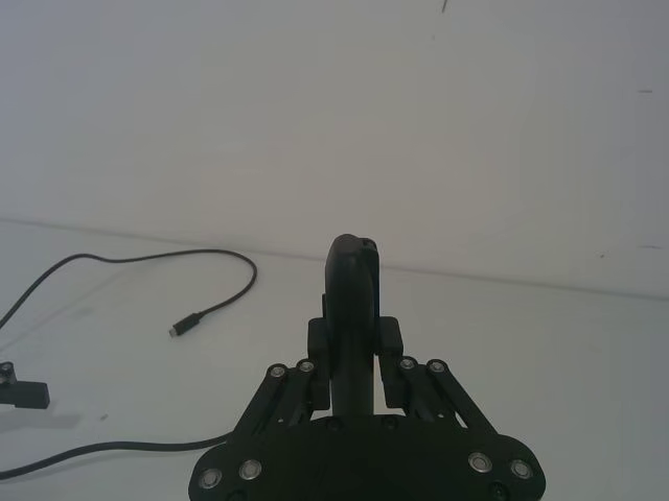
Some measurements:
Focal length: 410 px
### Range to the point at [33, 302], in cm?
The camera is 51cm from the point at [33, 302].

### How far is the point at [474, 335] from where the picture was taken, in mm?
That's 475mm.

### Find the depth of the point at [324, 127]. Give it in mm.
551mm or so.

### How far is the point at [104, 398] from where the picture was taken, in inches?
Its depth is about 15in.

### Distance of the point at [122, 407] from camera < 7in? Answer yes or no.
No.

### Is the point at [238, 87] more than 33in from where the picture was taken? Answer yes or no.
No.

